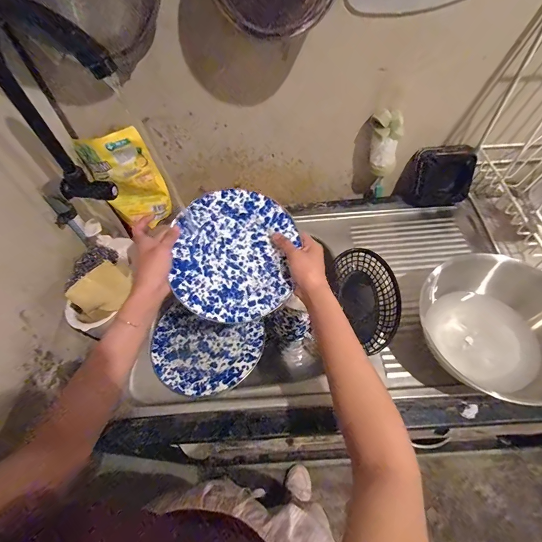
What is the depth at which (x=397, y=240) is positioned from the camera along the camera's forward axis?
700 mm

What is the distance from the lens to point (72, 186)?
500mm

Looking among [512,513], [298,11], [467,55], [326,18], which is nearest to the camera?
[298,11]

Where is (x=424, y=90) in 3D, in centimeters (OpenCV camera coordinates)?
(28.3, -33.3, 58.2)

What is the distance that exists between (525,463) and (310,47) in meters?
1.545

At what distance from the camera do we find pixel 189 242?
1.641 ft

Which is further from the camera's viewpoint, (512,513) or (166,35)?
(512,513)

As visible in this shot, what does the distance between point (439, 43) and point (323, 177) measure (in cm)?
30.8

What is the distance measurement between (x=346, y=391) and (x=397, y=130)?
49.7 cm

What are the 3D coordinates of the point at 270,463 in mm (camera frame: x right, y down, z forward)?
(-3, 740, 1210)

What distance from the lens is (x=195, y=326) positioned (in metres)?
0.620

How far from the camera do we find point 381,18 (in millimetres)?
476

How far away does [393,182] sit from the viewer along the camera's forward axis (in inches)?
29.12

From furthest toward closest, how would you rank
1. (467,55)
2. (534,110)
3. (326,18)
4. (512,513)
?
(512,513), (534,110), (467,55), (326,18)

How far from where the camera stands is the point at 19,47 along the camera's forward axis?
1.458 ft

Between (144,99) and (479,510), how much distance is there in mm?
1637

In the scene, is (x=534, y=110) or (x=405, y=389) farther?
(x=534, y=110)

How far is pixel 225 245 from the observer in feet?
1.656

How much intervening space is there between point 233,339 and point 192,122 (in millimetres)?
426

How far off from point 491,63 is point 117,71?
638mm

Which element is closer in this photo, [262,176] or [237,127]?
[237,127]

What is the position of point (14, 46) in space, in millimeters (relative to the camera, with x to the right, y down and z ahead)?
(-357, -313, 440)

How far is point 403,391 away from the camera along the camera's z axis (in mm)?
513
